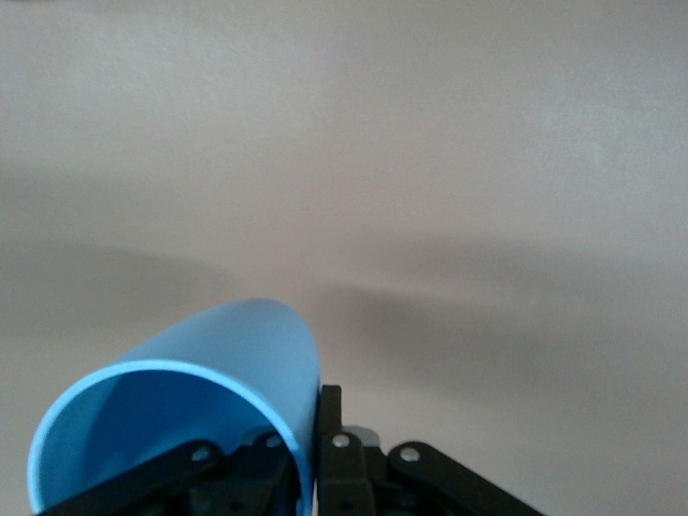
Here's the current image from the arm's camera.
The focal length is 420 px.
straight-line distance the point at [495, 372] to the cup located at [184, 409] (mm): 273
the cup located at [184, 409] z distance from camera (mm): 167
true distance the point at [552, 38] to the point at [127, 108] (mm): 312
